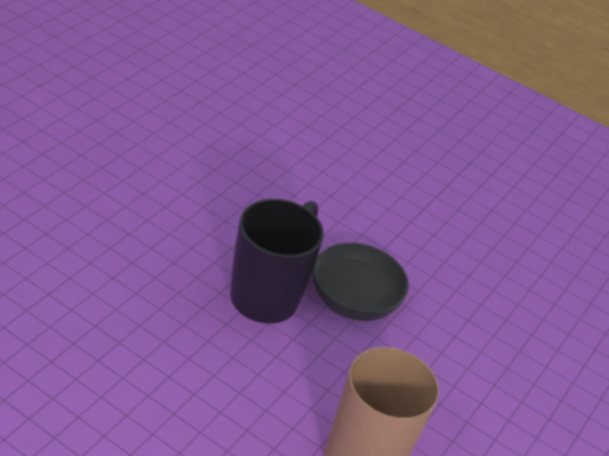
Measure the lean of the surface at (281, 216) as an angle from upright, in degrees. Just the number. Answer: 1
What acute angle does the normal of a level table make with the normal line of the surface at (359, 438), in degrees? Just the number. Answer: 89
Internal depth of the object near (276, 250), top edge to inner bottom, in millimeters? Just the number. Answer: 85
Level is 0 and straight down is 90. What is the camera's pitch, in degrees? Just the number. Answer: 41
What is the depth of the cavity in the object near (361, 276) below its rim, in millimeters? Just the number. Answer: 16
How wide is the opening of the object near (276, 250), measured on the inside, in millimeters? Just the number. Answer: 68
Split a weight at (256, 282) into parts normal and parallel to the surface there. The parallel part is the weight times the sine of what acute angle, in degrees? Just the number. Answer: 87
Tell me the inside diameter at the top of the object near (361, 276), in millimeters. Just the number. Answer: 85
